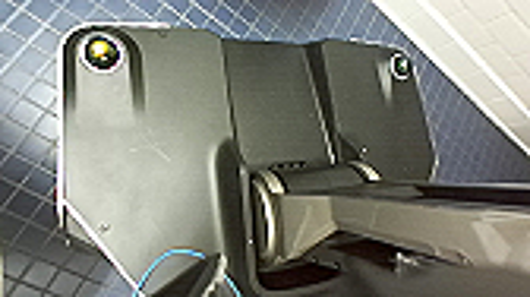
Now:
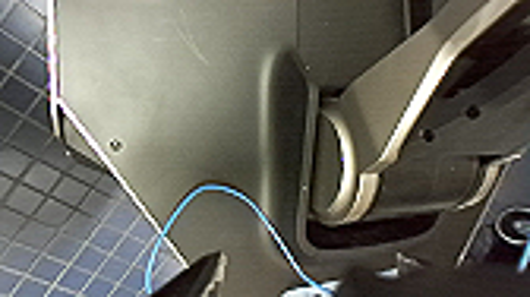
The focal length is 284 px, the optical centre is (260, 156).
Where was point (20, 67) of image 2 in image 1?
[28, 181]
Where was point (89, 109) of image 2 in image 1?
[85, 203]
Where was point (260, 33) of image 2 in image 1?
[205, 134]
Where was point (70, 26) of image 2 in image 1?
[73, 150]
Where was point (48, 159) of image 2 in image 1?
[47, 257]
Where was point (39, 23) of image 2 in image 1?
[45, 145]
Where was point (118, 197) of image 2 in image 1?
[109, 284]
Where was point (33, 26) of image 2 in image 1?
[40, 148]
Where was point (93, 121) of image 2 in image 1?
[89, 212]
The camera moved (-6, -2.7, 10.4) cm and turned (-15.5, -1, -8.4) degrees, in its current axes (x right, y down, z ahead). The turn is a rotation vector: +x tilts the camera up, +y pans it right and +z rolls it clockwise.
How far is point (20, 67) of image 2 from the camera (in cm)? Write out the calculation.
Match in image 1: (28, 181)
Lens distortion: small
Without the rotation = (28, 181) rotated by (15.5, 1, 8.4) degrees = (34, 69)
Disparity in x = 34 − 20 = 14 px
Pixels from centre = 34 − 260 = -226 px
Depth = (focal length × move right − pixels from centre × move ahead) ÷ disparity = (284 × (-6) − (-226) × 10.4) ÷ 14 = (-1704 − (-2350.4)) ÷ 14 = 646.4 ÷ 14 = 46.2 cm
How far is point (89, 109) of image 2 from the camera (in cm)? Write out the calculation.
Match in image 1: (85, 203)
Lens distortion: small
Without the rotation = (85, 203) rotated by (15.5, 1, 8.4) degrees = (92, 100)
Disparity in y = 100 − 109 = -9 px, too small to triangulate
Depth ≈ 24.5 cm
